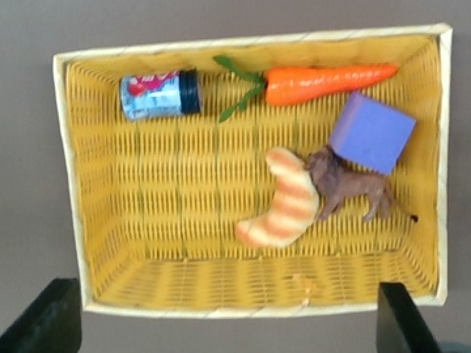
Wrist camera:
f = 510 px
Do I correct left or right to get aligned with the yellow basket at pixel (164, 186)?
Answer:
left
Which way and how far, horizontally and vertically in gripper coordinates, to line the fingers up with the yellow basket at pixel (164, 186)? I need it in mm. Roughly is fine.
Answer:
left by 103mm, down by 76mm
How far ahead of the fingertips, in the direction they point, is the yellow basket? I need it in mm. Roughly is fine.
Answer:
around 408mm
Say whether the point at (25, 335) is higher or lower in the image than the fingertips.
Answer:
lower
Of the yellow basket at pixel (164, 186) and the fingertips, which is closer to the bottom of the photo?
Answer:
the fingertips
